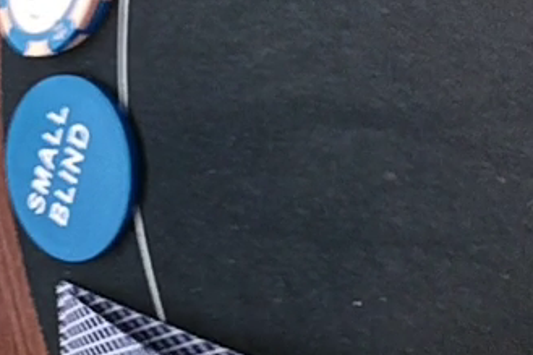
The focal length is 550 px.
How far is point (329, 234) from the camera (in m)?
0.104
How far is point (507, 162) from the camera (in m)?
0.084
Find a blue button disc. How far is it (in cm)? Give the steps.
Pixel: (72, 146)
Endpoints: (71, 76), (71, 261)
Apparent size = 261 - 76 = 185 px
Real size ~ 4.7 cm
Depth = focal length * real size / apparent size = 550 * 4.7 / 185 = 14.0 cm
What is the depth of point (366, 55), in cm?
9.2
